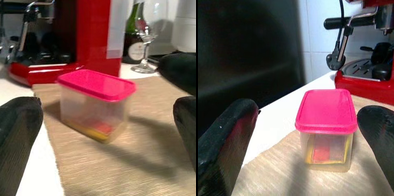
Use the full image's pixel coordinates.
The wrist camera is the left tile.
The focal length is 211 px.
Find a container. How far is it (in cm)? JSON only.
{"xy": [95, 105], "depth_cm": 25.3}
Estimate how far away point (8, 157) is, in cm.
6.6
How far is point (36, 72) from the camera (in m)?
0.41
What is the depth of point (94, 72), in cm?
31.1
